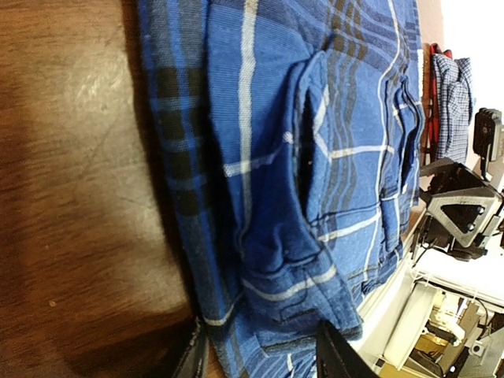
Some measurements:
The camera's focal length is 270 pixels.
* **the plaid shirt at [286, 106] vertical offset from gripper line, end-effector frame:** 0.08 m up
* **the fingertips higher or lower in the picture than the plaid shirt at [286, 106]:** lower
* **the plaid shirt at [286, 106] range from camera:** 0.07 m
